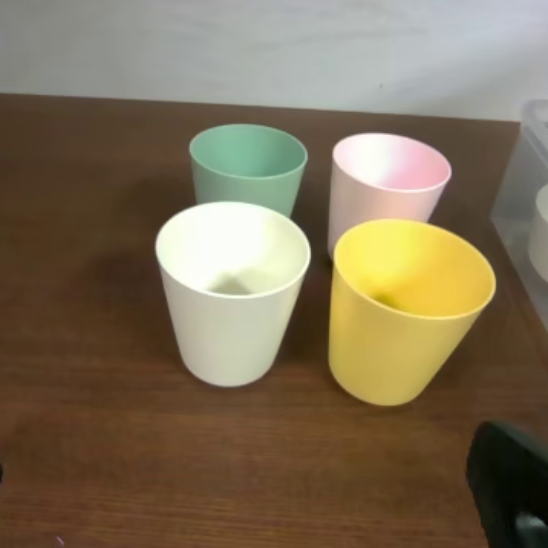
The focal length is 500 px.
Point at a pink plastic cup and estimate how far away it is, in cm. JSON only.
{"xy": [391, 172], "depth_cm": 36.1}
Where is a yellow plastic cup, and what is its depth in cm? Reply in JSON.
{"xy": [414, 277], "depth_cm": 28.7}
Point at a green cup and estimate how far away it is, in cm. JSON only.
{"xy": [247, 156], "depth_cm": 36.7}
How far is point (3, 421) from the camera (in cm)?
26.6
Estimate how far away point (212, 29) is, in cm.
55.0
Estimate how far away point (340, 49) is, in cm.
55.4
